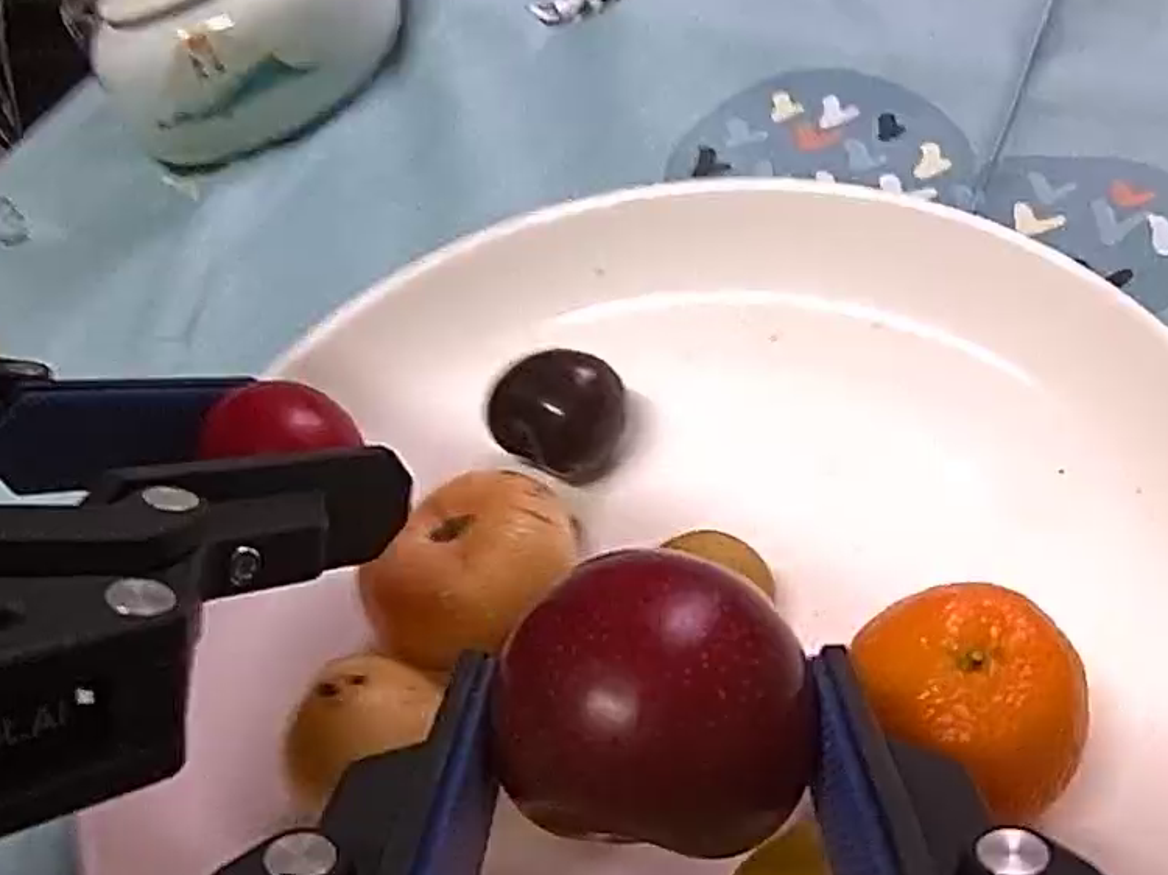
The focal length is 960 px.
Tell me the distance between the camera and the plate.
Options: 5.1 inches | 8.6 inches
8.6 inches
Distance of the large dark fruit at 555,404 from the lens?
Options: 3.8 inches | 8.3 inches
8.3 inches
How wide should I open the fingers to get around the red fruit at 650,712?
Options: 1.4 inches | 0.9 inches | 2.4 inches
1.4 inches
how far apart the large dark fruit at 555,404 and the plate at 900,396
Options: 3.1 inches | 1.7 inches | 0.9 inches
3.1 inches
